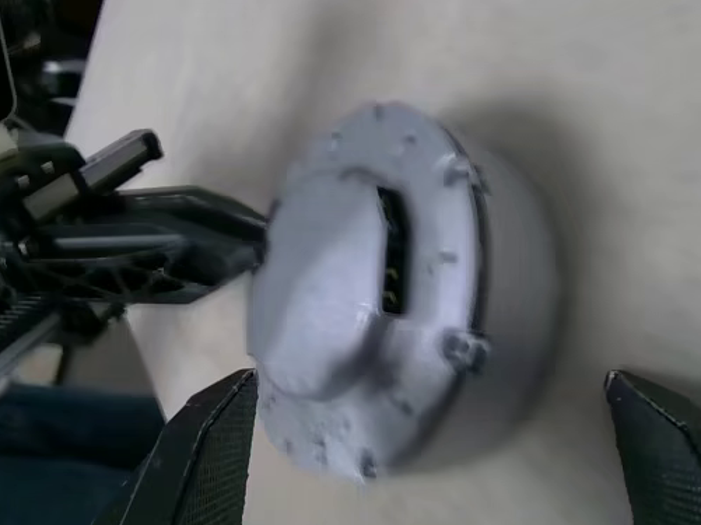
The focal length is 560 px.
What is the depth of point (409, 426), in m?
0.100
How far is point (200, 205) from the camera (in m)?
0.151
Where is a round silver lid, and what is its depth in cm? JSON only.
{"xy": [365, 286], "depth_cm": 10.6}
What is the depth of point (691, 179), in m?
0.103
